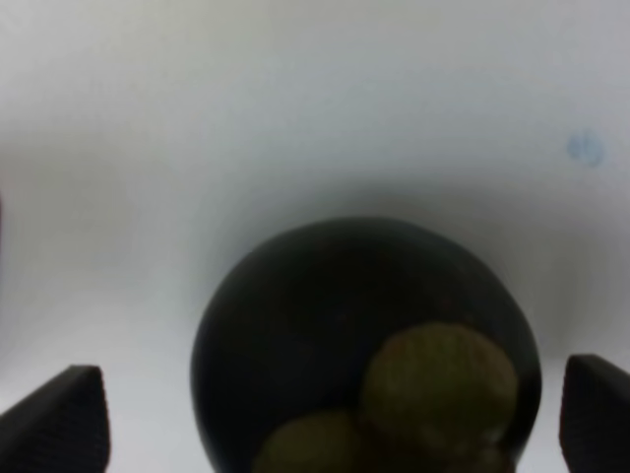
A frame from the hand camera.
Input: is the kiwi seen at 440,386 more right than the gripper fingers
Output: yes
